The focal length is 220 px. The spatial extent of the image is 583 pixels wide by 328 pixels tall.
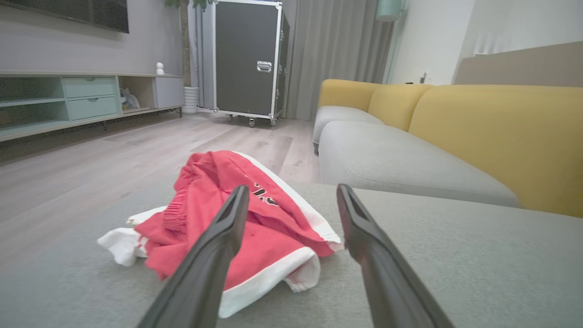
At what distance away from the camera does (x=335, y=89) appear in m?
2.672

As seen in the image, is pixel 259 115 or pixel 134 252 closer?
pixel 134 252

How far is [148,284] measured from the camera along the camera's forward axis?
0.691 ft

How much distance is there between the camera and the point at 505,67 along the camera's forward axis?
1.186 meters

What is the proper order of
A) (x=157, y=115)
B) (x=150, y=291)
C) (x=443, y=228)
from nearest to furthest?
(x=150, y=291), (x=443, y=228), (x=157, y=115)

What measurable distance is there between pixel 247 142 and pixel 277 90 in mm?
914

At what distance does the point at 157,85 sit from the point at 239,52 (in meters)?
0.907

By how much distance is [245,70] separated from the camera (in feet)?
7.937

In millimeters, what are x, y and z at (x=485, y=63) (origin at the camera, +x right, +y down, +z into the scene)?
(1210, -695, 1338)

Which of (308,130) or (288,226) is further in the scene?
(308,130)

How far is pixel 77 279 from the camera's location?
21.3 cm

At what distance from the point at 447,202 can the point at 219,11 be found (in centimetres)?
267.5

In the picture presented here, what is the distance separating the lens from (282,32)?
2367mm

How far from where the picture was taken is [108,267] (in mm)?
228

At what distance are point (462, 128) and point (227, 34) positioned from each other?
230.6cm

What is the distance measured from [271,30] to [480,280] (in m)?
2.604

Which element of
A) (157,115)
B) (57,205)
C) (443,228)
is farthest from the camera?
(157,115)

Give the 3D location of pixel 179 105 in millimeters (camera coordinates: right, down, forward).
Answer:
(-1321, -809, 2589)

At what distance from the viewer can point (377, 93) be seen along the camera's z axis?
2.378 meters

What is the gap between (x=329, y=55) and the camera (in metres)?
3.263

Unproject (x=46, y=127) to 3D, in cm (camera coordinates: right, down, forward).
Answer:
(-152.7, -29.3, 130.6)

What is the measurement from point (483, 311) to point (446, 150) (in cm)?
111.7

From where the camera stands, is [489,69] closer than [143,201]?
No
